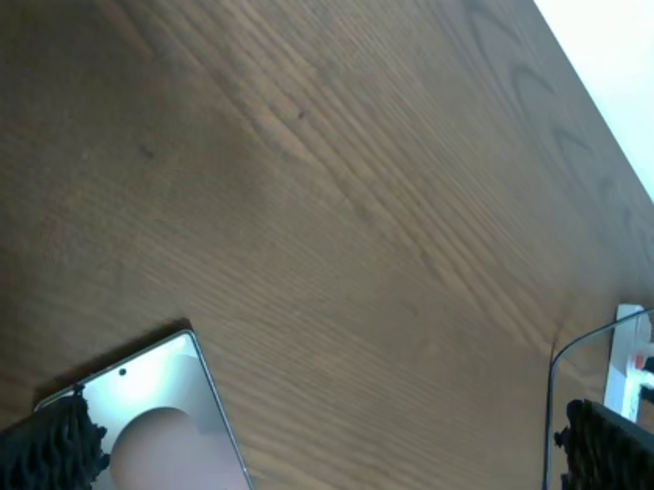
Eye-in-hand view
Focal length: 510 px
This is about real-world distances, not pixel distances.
The distance of the spot at (536, 279) from the spot at (16, 175) is about 18.7 inches.
Measured from the camera, the spot at (580, 271) is 23.9 inches away.
In camera coordinates, the spot at (140, 388) has a depth of 9.8 inches.
From where the picture was taken, the spot at (536, 279) is about 20.9 inches away.
The spot at (290, 159) appears at a camera distance of 12.7 inches.
Between the spot at (223, 279) and the spot at (523, 447), the object deeper in the scene is the spot at (523, 447).
The estimated depth of the spot at (16, 175) from the camera is 8.9 inches.
The Euclidean distance from the spot at (290, 159) to the spot at (523, 447) measures 15.2 inches.
